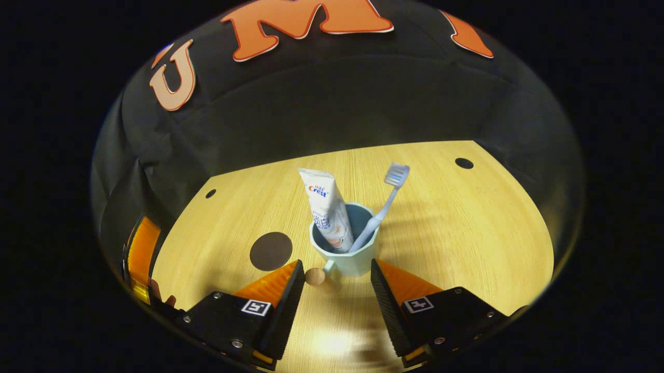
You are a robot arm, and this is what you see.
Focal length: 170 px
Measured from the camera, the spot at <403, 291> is 83 millimeters away.
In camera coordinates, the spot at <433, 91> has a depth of 269 millimeters.
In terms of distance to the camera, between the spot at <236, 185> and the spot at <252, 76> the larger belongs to the spot at <236, 185>.
